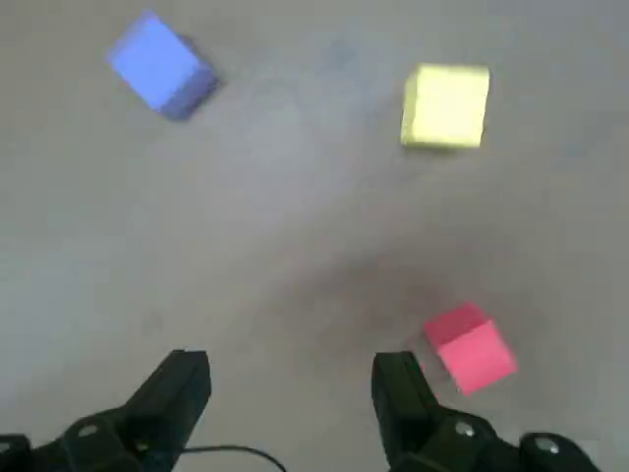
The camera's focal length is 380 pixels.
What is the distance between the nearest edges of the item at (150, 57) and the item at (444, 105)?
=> 18 cm
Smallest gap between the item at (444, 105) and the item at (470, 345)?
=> 17 cm
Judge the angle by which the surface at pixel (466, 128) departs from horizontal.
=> 1 deg
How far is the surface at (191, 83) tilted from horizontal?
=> 86 deg
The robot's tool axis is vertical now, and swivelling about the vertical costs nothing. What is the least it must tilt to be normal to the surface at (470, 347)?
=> 1 deg
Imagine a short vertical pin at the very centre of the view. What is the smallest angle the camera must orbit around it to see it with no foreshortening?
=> 80 deg
